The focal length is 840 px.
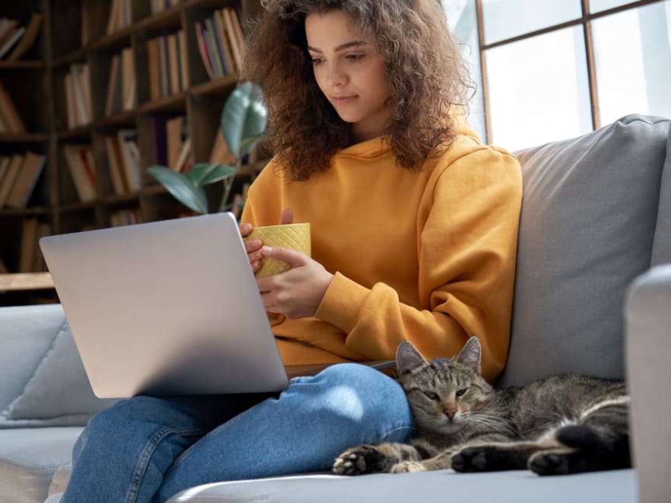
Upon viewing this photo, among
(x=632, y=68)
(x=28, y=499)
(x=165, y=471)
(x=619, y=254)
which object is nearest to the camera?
(x=165, y=471)

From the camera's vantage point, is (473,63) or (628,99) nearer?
(628,99)

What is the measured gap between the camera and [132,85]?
4357 millimetres

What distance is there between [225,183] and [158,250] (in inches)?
103

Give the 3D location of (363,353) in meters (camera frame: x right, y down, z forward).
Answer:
(0.05, 0.18, 1.52)

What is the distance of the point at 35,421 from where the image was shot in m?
2.19

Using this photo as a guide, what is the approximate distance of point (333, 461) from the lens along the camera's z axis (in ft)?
4.14

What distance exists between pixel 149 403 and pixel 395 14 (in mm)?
934

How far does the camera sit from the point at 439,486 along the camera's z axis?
37.1 inches

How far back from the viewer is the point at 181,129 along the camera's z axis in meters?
4.14

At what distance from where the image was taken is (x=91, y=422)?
1266mm

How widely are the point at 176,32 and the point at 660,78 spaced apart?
2.42m

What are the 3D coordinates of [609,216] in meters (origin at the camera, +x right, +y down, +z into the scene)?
(0.48, -0.06, 1.47)

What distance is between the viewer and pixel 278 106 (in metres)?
2.00

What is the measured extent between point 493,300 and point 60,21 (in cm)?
412

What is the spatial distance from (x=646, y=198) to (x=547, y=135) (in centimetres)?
136

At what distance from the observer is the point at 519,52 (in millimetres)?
2872

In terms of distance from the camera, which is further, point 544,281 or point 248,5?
point 248,5

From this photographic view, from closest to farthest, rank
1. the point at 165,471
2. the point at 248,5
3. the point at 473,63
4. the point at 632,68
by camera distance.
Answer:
the point at 165,471
the point at 632,68
the point at 473,63
the point at 248,5

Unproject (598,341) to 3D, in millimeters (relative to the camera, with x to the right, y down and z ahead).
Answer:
(438, 150, 1411)

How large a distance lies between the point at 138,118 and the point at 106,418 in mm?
3237

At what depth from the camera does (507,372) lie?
1569mm

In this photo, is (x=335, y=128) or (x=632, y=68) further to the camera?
(x=632, y=68)
